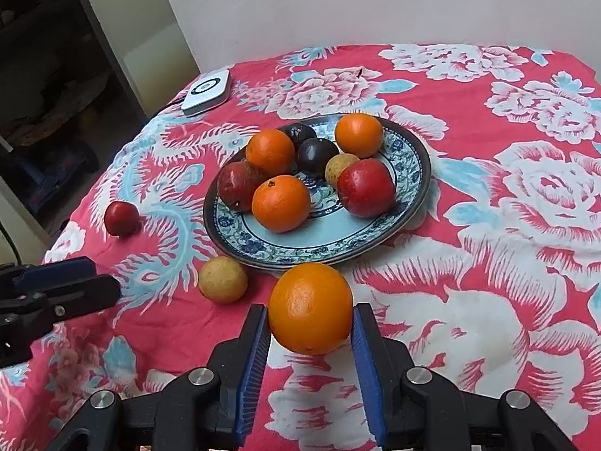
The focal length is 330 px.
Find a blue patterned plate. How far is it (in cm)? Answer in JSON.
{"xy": [333, 236], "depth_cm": 18.4}
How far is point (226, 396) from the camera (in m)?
0.07
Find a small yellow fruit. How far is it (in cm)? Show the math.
Location: (223, 280)
Edges: (201, 269), (245, 291)
Span in the image = √((245 - 201)² + (291 - 269)²) = 49 px
Physical span ≈ 2.6 cm
Depth = focal length × physical span / span in the image = 330 × 2.6 / 49 = 17.5 cm
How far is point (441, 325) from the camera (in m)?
0.14
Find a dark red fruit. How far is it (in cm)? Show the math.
Location: (366, 190)
Edges: (353, 163), (379, 215)
Span in the image = √((379 - 353)² + (215 - 163)²) = 58 px
Physical span ≈ 3.0 cm
Depth = focal length × physical span / span in the image = 330 × 3.0 / 58 = 17.1 cm
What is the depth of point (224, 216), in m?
0.21
